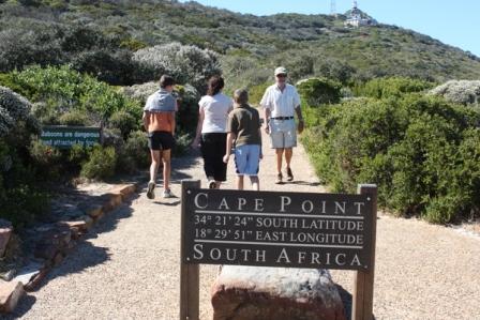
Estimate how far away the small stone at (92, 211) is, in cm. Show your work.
Edge pixels: (84, 211), (103, 211)
Actual size ≈ 22.2 cm
Size in pixels = 103 - 84 = 19 px
Focal length ≈ 650 px
Depth = focal length × actual size / size in pixels = 650 × 22.2 / 19 = 759.5 cm
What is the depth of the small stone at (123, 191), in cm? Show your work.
Edge pixels: (110, 193), (136, 187)
Actual size ≈ 37.1 cm
Size in pixels = √((136 - 110)² + (193 - 187)²) = 27 px
Depth = focal length × actual size / size in pixels = 650 × 37.1 / 27 = 893.1 cm
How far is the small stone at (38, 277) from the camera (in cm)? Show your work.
Edge pixels: (24, 289), (49, 266)
Actual size ≈ 28.8 cm
Size in pixels = √((49 - 24)² + (289 - 266)²) = 34 px
Depth = focal length × actual size / size in pixels = 650 × 28.8 / 34 = 550.6 cm
